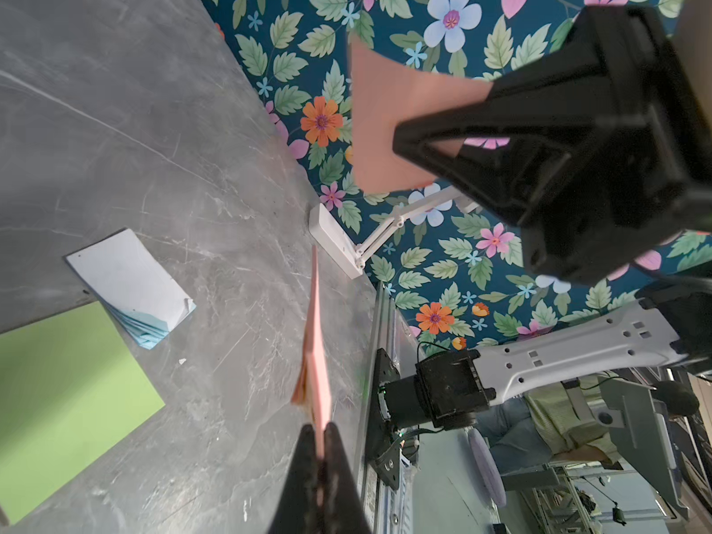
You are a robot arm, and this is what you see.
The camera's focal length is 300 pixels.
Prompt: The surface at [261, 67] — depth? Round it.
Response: 59 cm.

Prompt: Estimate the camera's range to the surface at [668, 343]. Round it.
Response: Around 34 cm.

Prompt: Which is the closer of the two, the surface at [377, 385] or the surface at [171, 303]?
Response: That would be the surface at [171, 303].

